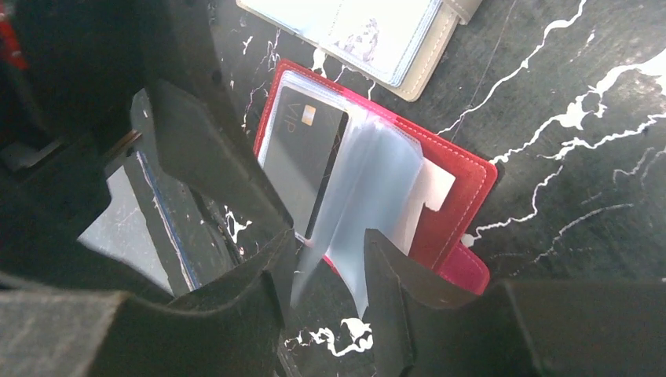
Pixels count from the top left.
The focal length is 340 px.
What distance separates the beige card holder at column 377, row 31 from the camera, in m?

0.172

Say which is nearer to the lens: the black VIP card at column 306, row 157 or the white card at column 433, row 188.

white card

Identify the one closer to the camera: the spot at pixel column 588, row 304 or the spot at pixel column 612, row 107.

spot at pixel column 588, row 304

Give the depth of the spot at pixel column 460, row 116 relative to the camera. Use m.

0.162

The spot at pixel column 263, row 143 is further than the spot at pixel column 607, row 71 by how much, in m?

0.112

